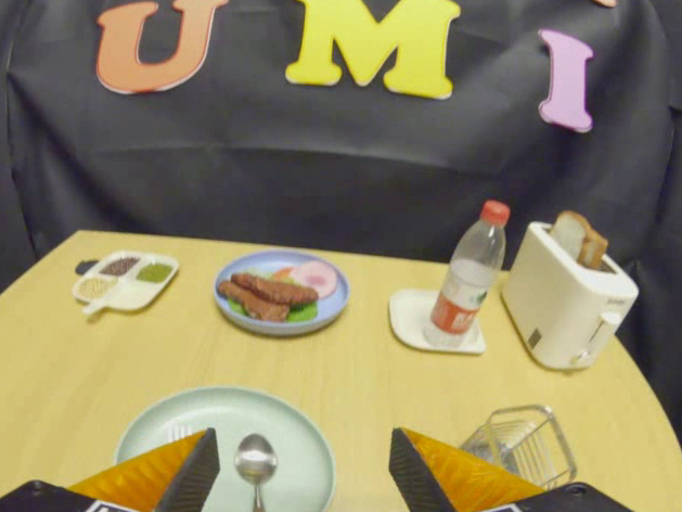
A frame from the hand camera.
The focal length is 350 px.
more distant: the plate at (301, 448) or the spoon at (258, 502): plate
measured depth of the spot at (93, 443) (millimeters): 234
greater camera distance (the spot at (529, 417), the spot at (413, 60)): spot at (413, 60)
the spot at (454, 337) camera depth (millimeters): 440
more distant of the spot at (444, 429) / the spot at (75, 79): spot at (75, 79)
